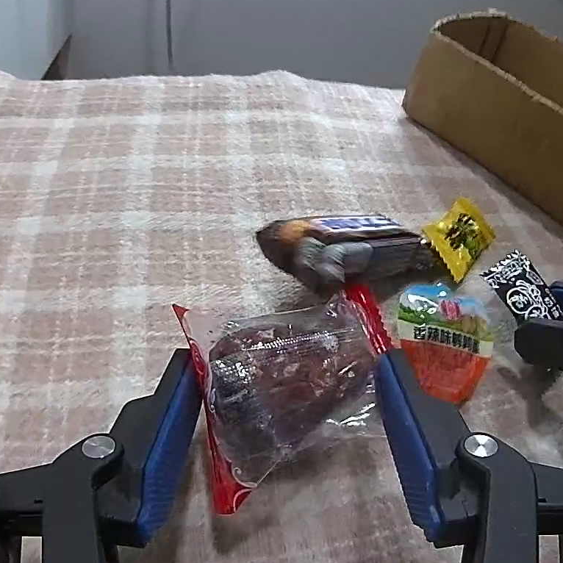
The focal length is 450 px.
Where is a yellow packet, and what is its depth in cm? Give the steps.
Position in the image: (459, 237)
Edge pixels: (443, 217), (477, 258)
Apparent size = √((477 - 443)² + (258 - 217)²) = 53 px
True size ≈ 2.5 cm
Distance from the camera = focal length · true size / apparent size = 450 · 2.5 / 53 = 21.2 cm
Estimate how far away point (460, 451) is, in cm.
7.4
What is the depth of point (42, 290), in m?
0.150
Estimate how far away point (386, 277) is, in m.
0.181
